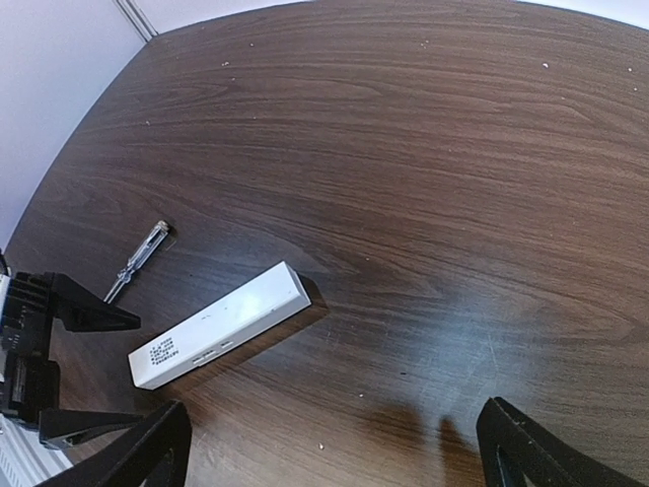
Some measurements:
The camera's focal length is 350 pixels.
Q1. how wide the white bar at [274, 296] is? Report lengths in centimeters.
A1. Best guess: 3.3 centimeters.

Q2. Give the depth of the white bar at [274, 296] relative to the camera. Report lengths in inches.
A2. Around 8.7 inches.

